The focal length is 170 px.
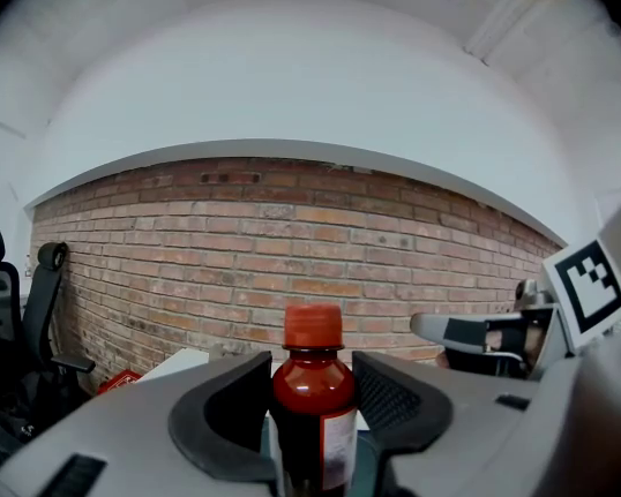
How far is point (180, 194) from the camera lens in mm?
568

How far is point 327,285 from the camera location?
55.1 cm

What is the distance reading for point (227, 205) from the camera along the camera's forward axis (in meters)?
0.569

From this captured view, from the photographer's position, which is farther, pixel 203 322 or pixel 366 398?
pixel 203 322

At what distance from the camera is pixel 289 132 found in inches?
17.73

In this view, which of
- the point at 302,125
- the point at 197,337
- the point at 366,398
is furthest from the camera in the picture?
the point at 197,337

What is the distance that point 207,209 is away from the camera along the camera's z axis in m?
0.565

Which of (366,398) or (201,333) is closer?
(366,398)

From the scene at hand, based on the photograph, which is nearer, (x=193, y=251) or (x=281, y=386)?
(x=281, y=386)

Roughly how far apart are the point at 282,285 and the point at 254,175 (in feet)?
1.287

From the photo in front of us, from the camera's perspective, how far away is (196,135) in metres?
0.443

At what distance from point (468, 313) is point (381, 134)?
0.776 metres

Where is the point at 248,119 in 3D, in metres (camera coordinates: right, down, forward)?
(-0.182, -0.391, 0.452)

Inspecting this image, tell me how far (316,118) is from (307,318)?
0.567 metres

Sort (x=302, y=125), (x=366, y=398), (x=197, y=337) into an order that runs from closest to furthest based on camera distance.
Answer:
(x=366, y=398), (x=302, y=125), (x=197, y=337)

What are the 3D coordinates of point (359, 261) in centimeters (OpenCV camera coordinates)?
(16.3, 4.1, 56.5)

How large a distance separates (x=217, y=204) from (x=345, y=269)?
49.4 centimetres

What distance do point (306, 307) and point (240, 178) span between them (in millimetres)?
623

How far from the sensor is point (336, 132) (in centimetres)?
45.6

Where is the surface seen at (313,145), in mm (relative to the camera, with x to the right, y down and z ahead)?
(8, -296, 470)

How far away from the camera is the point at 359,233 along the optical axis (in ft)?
1.887

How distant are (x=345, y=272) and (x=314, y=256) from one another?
0.378 ft

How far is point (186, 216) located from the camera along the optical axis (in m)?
0.560
